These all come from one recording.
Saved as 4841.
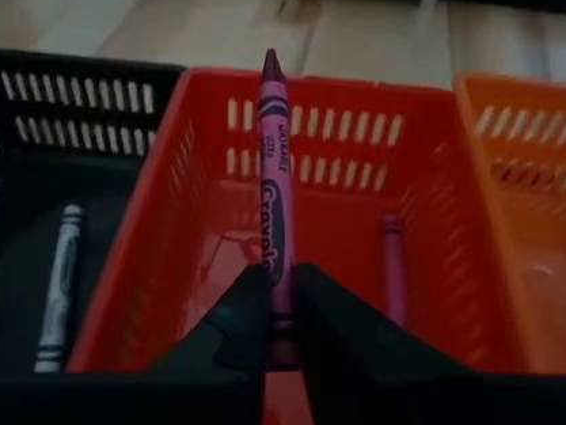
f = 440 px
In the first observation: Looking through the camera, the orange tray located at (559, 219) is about 22 centimetres away.
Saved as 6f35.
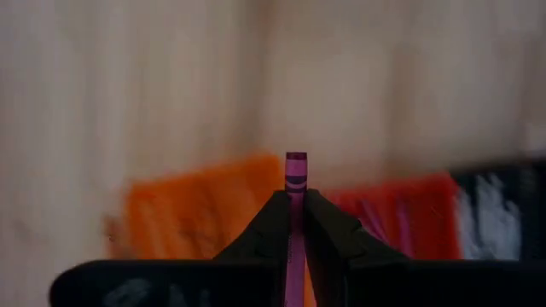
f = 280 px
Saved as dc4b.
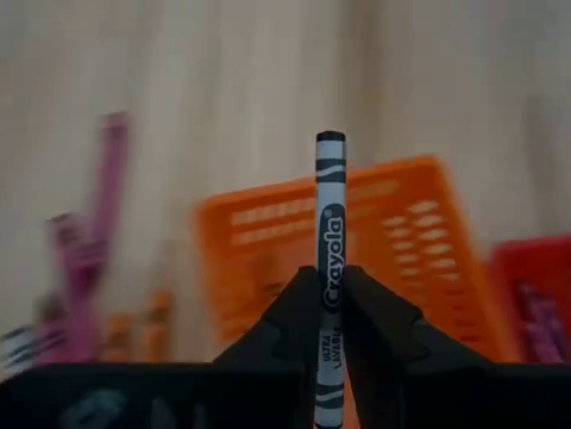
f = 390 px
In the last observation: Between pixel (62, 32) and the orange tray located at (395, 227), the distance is 21 centimetres.
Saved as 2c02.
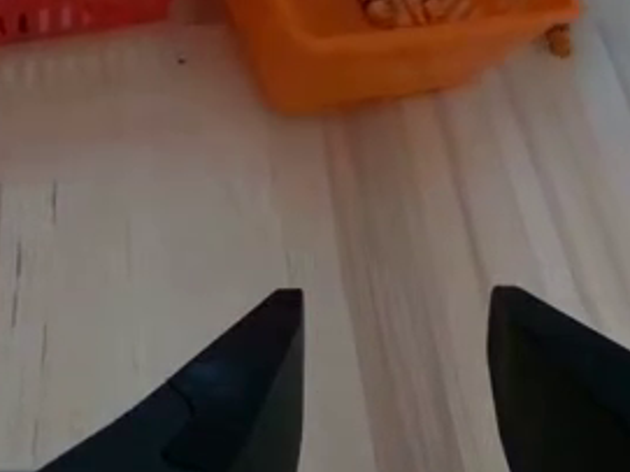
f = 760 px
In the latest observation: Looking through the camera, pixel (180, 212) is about 24 centimetres away.
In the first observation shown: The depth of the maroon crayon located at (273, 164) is 11 centimetres.
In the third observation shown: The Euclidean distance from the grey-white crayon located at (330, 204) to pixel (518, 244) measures 12 centimetres.
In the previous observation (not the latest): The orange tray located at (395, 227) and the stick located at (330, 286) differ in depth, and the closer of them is the stick.
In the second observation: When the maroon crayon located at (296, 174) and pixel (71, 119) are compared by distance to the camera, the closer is the maroon crayon located at (296, 174).
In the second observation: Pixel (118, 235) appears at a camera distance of 25 centimetres.
